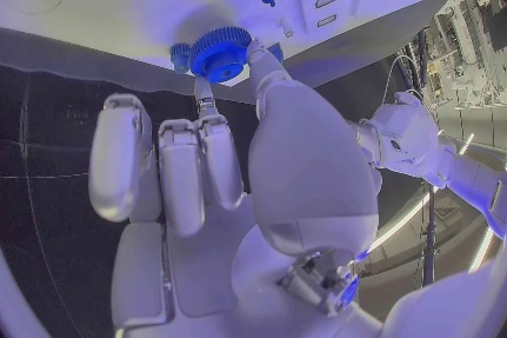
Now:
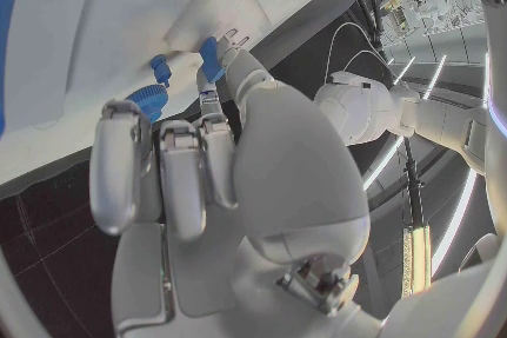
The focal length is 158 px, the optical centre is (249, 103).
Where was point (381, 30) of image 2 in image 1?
[424, 83]
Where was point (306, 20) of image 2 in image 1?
[368, 41]
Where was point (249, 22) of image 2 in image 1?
[344, 0]
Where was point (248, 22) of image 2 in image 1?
out of view
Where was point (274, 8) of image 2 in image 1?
out of view
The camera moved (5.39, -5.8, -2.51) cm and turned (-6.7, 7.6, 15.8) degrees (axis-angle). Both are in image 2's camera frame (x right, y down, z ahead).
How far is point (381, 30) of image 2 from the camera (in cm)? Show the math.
In image 1: (424, 83)
Lens distortion: too large to triangulate
Depth ≈ 49.5 cm
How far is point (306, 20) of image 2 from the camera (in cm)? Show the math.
In image 1: (368, 41)
Lens distortion: too large to triangulate
Depth ≈ 31.6 cm
